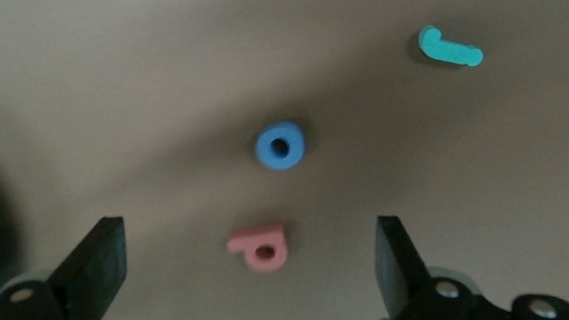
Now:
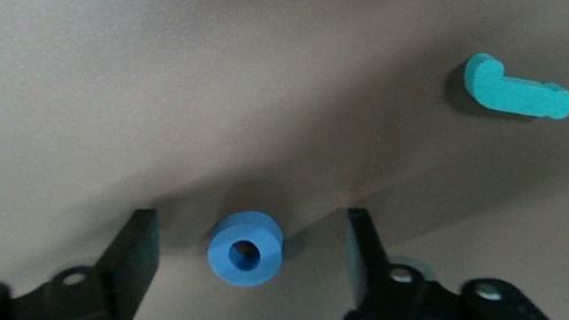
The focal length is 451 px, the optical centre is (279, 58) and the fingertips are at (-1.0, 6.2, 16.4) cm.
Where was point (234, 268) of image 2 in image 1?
[272, 158]
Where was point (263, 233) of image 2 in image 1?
[291, 133]
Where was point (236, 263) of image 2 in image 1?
[273, 154]
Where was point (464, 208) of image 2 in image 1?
[419, 123]
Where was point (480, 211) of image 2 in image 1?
[430, 125]
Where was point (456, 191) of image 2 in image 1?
[414, 112]
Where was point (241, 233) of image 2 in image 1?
[277, 134]
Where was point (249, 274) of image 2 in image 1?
[282, 161]
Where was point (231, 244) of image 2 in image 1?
[270, 142]
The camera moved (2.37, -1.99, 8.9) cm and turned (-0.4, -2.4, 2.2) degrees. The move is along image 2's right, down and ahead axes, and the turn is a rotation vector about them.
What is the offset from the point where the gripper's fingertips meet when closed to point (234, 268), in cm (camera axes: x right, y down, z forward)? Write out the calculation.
Same point in image 1: (272, 158)
Lens distortion: small
Without the rotation = (272, 158) rotated by (0.4, 2.4, -2.2) degrees = (295, 155)
Parallax in y = 155 − 268 = -113 px
Pixels from centre = 155 − 58 = 97 px
Depth = (focal length × move down − pixels from centre × move ahead) ÷ parallax = (451 × (-1.99) − 97 × 8.9) ÷ (-113) = (-897.49 − 863.3) ÷ (-113) = -1760.79 ÷ (-113) = 15.6 cm
Right of the camera = (x − centre x) × depth ÷ focal length = (234 − 279) × 15.6 ÷ 451 = -1.6 cm
Down from the camera = (y − centre y) × depth ÷ focal length = (268 − 58) × 15.6 ÷ 451 = 7.3 cm
Offset = (right, down, depth) − fingertips = (-1.6, 7.3, 15.6) − (-1.0, 6.2, 16.4) = (-0.6, 1.1, -0.8) cm
Between the fingers? maybe
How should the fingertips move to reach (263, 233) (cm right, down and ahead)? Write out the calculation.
Same point in image 1: (291, 133)
Lens distortion: small
Without the rotation = (291, 133) rotated by (0.4, 2.4, -2.2) degrees = (313, 129)
Parallax in y = 129 − 233 = -104 px
Pixels from centre = 129 − 58 = 71 px
Depth = (focal length × move down − pixels from centre × move ahead) ÷ parallax = (451 × (-1.99) − 71 × 8.9) ÷ (-104) = (-897.49 − 631.9) ÷ (-104) = -1529.39 ÷ (-104) = 14.7 cm
Right of the camera = (x − centre x) × depth ÷ focal length = (263 − 279) × 14.7 ÷ 451 = -0.5 cm
Down from the camera = (y − centre y) × depth ÷ focal length = (233 − 58) × 14.7 ÷ 451 = 5.7 cm
Offset = (right, down, depth) − fingertips = (-0.5, 5.7, 14.7) − (-1.0, 6.2, 16.4) = (0.5, -0.5, -1.7) cm
Between the fingers? yes
